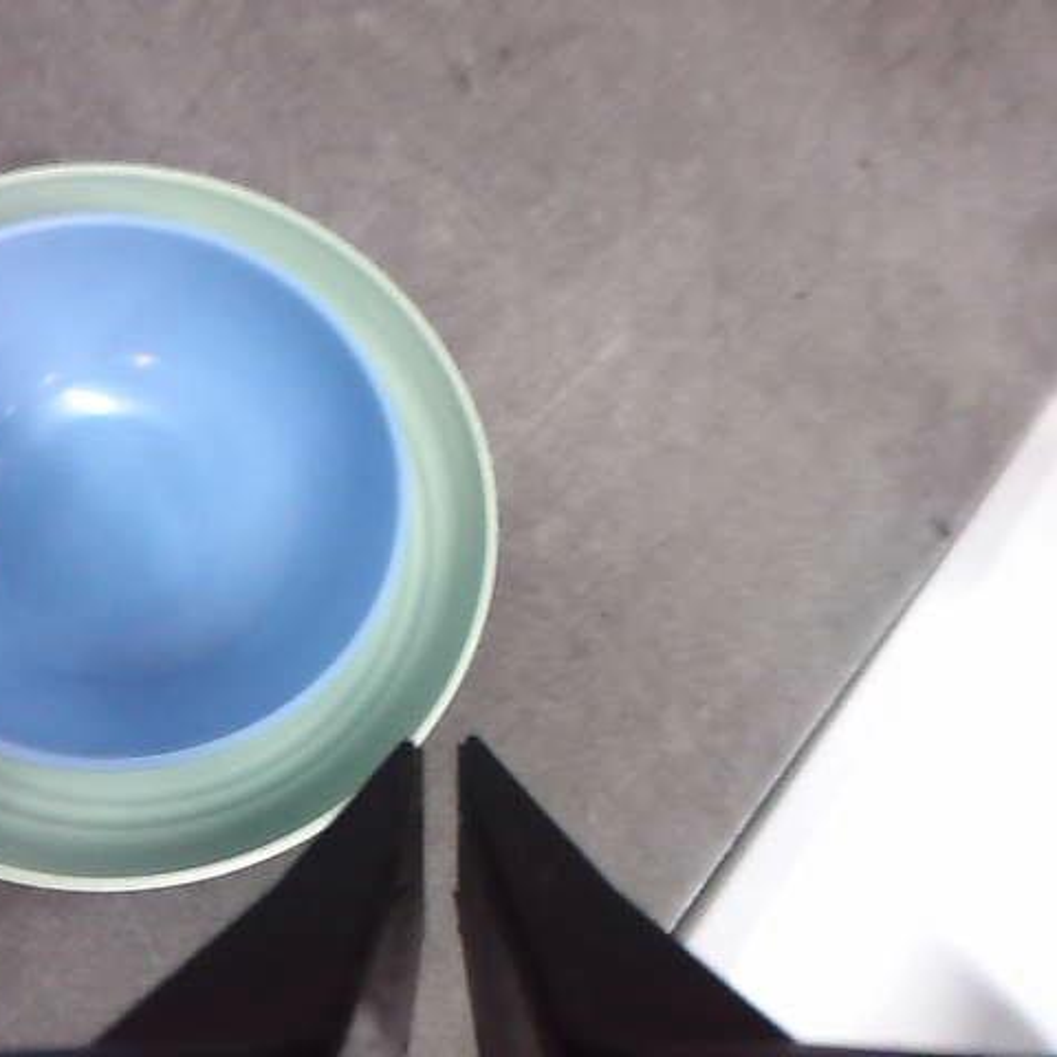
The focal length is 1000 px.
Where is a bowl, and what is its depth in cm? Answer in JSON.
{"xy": [97, 487], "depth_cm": 29.1}
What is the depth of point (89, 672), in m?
0.27
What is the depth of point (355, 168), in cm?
34.7
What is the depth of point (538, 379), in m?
0.35
